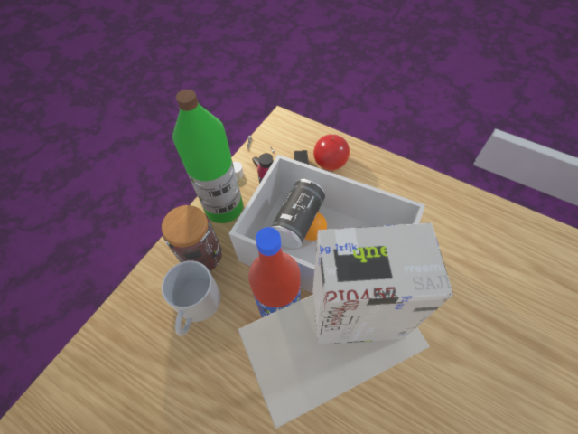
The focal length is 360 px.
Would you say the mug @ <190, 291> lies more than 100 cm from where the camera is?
no
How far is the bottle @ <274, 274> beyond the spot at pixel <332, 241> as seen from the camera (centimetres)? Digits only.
17
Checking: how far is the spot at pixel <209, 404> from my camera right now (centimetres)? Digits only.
60
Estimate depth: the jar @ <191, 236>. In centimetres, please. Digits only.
61
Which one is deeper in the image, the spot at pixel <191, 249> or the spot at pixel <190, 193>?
spot at pixel <190, 193>
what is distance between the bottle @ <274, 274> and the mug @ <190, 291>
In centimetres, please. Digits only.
30
